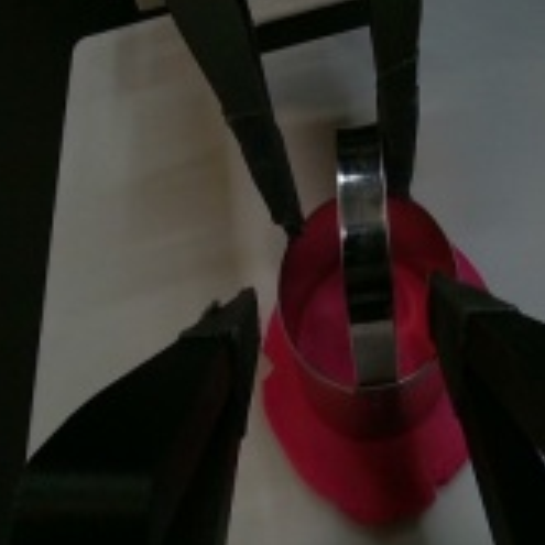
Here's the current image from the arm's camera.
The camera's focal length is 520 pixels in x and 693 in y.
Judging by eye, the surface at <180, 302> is 9.0 inches from the camera.
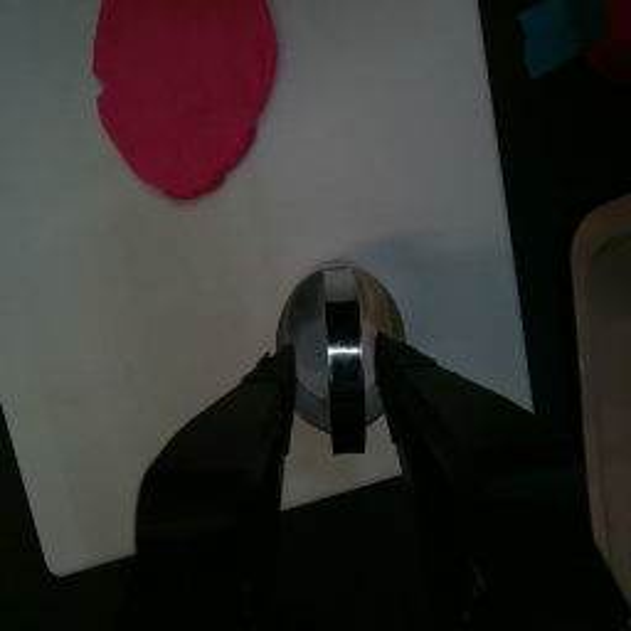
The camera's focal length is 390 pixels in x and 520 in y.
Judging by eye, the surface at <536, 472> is 2.8 inches from the camera.
